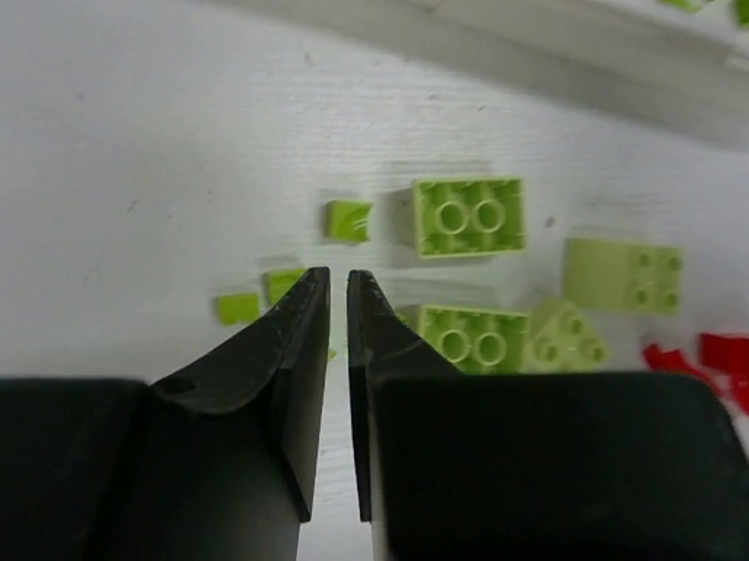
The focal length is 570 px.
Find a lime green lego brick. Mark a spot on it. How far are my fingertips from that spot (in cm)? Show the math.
Where the fingertips would meet: at (347, 281), depth ~ 14.9 cm
Lime green lego brick: at (347, 217), depth ~ 22.8 cm
Ahead = object depth - fingertip depth = 22.8 - 14.9 = 7.9 cm
Right of the fingertips ~ -0.3 cm
Down from the fingertips ~ -1.7 cm
Straight-line distance = sqrt(ahead**2 + right**2 + down**2) = sqrt(7.9**2 + (-0.3)**2 + (-1.7)**2) = 8.1 cm
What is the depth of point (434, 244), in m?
0.229
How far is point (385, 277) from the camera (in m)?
0.242
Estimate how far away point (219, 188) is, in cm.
22.7
